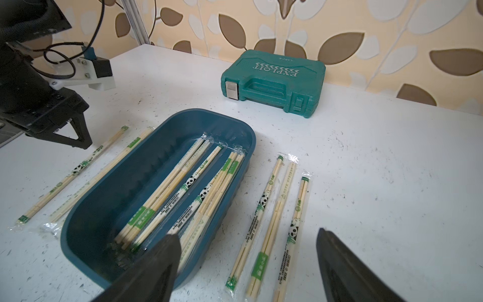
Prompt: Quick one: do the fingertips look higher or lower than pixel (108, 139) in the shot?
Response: Lower.

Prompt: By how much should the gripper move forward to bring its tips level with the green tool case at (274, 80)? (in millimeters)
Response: 384 millimeters.

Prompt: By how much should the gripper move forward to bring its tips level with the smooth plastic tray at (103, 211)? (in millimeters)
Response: 106 millimeters.

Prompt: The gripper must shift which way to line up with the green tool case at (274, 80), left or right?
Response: Right.

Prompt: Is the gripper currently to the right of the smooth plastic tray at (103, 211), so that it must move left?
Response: Yes.

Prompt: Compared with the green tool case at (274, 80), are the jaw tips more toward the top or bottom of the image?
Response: Bottom.

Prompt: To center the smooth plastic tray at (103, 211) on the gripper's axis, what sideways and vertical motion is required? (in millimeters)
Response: Left: 194 millimeters and down: 86 millimeters.

